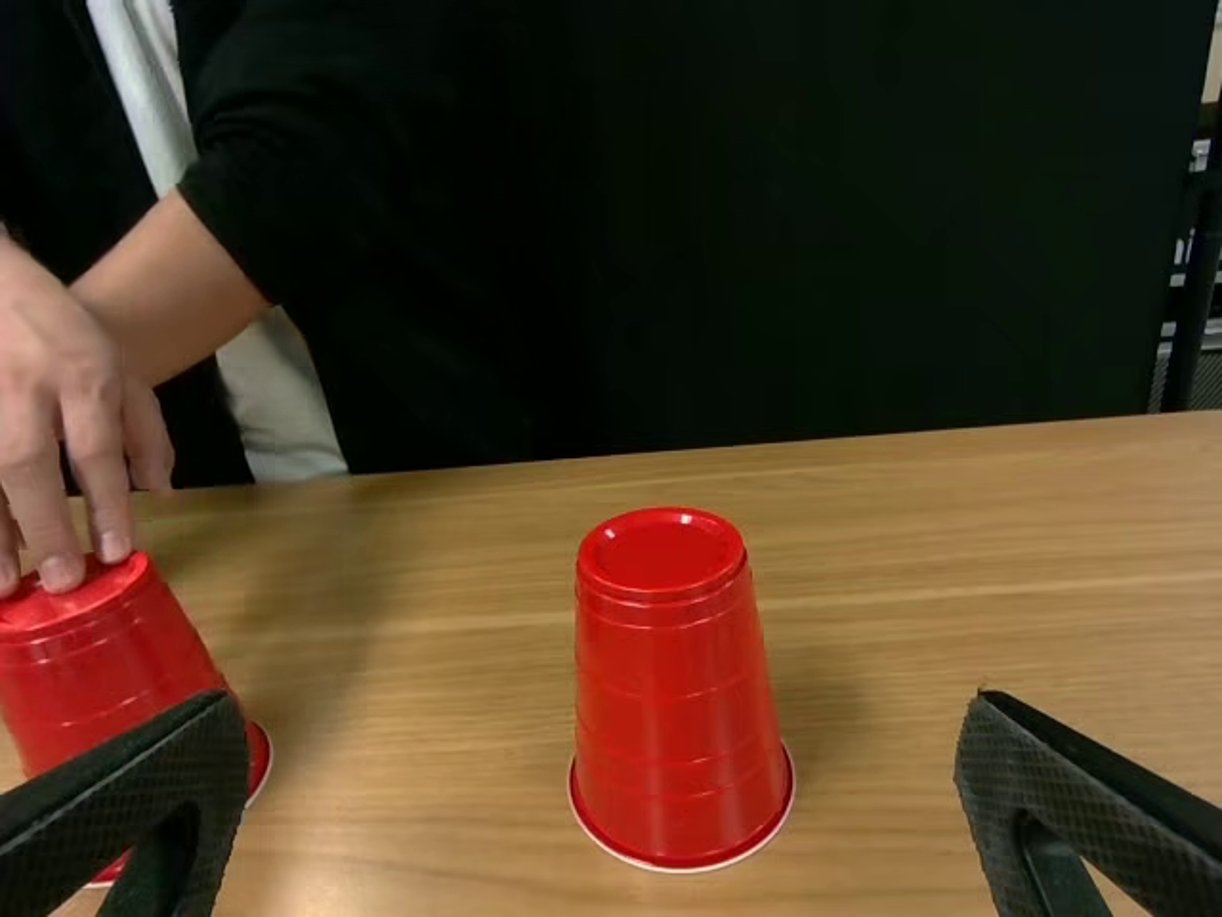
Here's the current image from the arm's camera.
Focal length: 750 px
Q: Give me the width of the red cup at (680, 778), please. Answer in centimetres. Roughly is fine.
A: I'd estimate 7 centimetres.
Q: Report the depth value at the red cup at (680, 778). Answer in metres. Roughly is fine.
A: Somewhere near 0.27 metres.
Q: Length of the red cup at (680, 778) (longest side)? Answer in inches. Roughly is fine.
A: close to 5 inches
